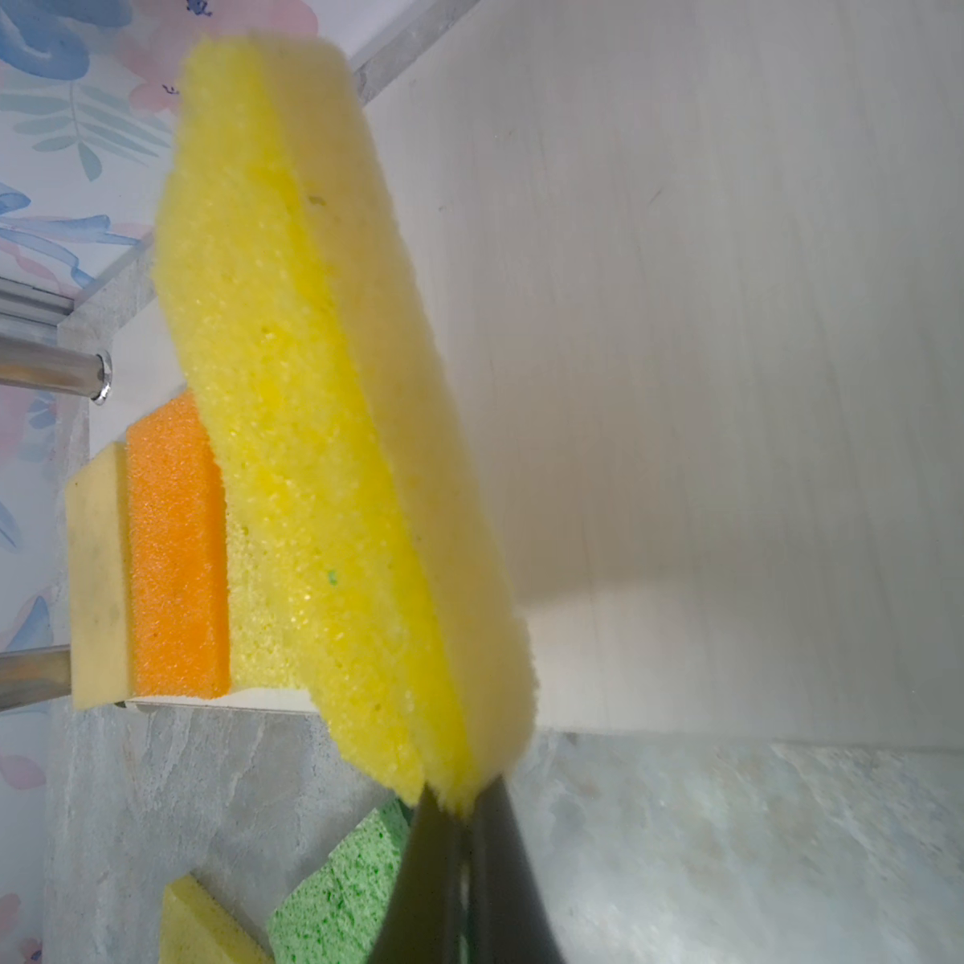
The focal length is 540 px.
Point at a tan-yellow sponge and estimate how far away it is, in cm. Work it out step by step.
Pixel: (283, 275)
Opposite edges: (210, 41), (449, 807)
Size in pixels = √((449 − 210)² + (807 − 41)²) = 802 px
True size ≈ 10.9 cm
Distance from the camera = focal length × true size ÷ size in pixels = 540 × 10.9 ÷ 802 = 7.3 cm
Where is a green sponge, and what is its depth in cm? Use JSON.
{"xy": [325, 925], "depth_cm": 25.3}
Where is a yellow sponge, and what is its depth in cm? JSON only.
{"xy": [202, 935], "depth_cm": 32.2}
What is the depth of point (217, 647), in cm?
20.1
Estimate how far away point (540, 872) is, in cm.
20.9
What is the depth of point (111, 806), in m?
0.45
